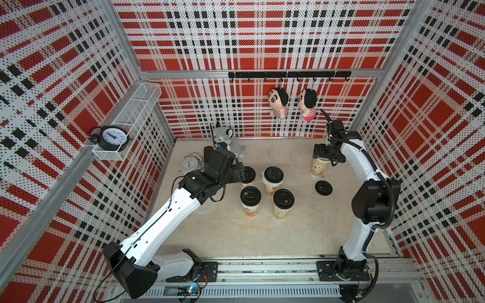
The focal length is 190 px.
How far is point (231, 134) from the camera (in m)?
0.995
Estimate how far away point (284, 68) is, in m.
0.915
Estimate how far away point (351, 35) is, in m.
0.808
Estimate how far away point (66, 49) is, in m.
0.569
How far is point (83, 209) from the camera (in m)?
0.620
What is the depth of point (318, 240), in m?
0.833
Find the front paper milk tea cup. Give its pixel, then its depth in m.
(243, 185), 0.850 m
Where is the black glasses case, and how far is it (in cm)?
(208, 151), 115.6 cm
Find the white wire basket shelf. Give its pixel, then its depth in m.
(133, 115), 0.817 m
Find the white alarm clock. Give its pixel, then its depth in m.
(192, 162), 1.064 m
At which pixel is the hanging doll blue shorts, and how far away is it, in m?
(278, 97), 0.929 m
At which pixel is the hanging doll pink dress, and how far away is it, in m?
(308, 99), 0.935 m
